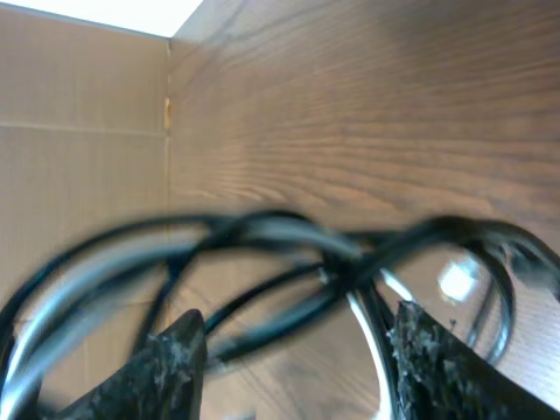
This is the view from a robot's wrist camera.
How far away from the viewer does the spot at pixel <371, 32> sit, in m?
0.32 m
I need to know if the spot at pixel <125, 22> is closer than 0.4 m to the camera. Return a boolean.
false
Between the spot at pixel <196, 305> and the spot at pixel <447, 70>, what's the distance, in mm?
620 mm
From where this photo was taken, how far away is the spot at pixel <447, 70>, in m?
0.26 m
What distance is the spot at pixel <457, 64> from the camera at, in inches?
10 in
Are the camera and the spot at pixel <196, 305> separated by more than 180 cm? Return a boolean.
false
